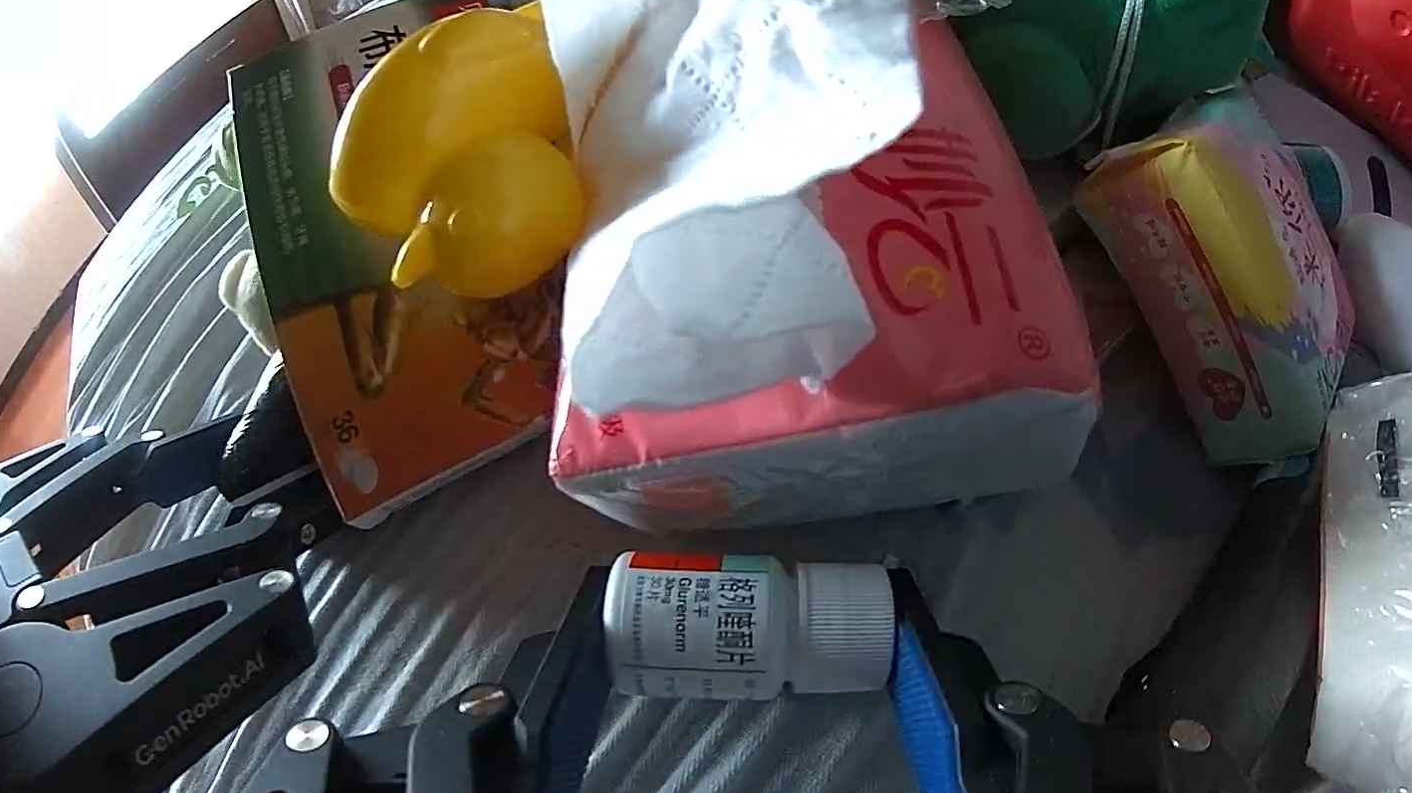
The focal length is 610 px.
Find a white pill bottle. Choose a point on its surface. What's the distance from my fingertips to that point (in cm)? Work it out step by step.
Where the fingertips would meet: at (748, 596), depth ≈ 12.9 cm
White pill bottle: at (691, 623), depth ≈ 9.9 cm
Forward = object depth − fingertip depth = 9.9 − 12.9 = -3.0 cm
Right of the fingertips ≈ -1.0 cm
Down from the fingertips ≈ -0.4 cm
Distance = √(forward² + right² + down²) = √((-3.0)² + (-1.0)² + (-0.4)²) = 3.2 cm
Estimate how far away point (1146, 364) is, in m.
0.152
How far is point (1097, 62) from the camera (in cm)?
13.2
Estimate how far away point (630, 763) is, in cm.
12.3
